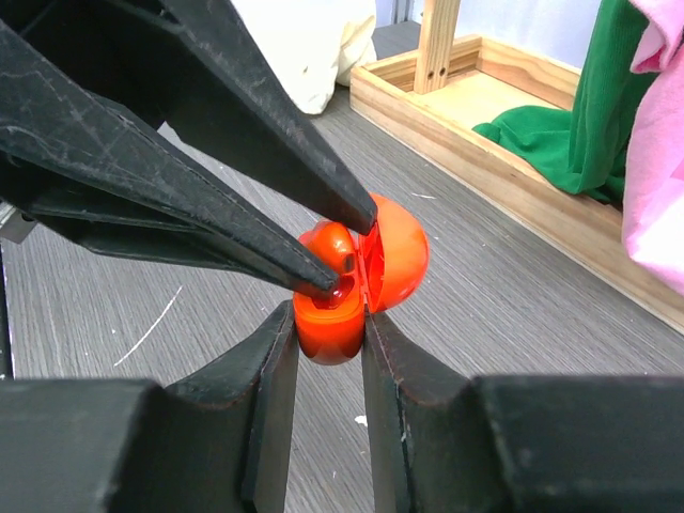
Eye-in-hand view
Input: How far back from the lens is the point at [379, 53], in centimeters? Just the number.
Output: 68.0
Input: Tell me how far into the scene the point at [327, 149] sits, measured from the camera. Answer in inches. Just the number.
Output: 4.1
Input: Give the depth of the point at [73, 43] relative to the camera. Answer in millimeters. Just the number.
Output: 95
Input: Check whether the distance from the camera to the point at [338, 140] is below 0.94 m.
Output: yes
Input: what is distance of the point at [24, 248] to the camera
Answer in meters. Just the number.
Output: 0.375
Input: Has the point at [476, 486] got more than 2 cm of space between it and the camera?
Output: yes
